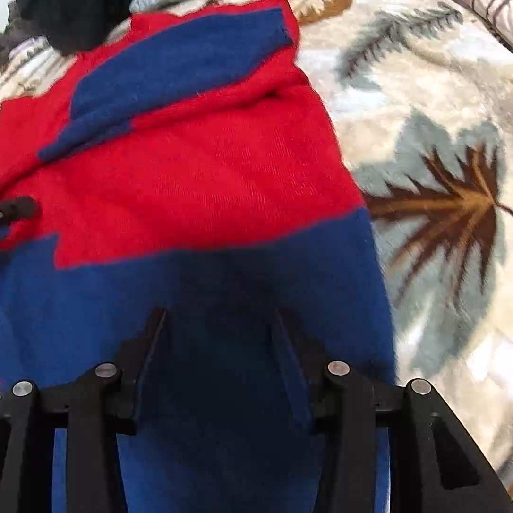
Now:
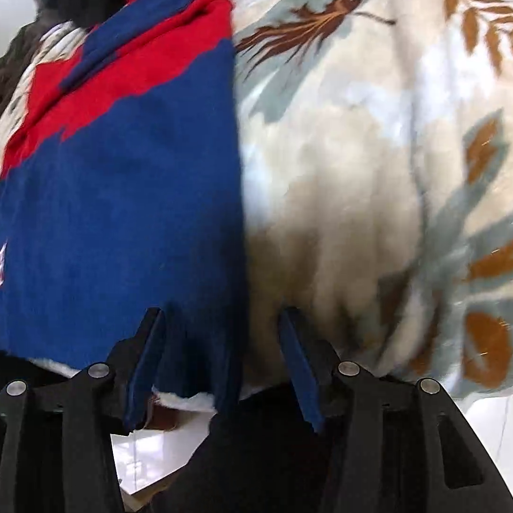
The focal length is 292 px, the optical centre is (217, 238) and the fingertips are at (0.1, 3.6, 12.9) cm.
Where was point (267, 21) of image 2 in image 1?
[401, 174]
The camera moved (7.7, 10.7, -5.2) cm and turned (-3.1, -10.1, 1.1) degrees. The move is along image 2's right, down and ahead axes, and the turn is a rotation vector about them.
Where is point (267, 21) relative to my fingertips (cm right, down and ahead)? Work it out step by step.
Match in image 1: (401, 174)
Lens distortion: too large to triangulate
Depth ≈ 15.5 cm
Right of the camera ≈ 3.4 cm
Down from the camera ≈ -14.8 cm
Offset = (right, down, depth) - fingertips = (3.4, -14.8, 15.5) - (0.1, 3.6, 12.9) = (3.3, -18.4, 2.6) cm
Is that point where the fingertips would close? no
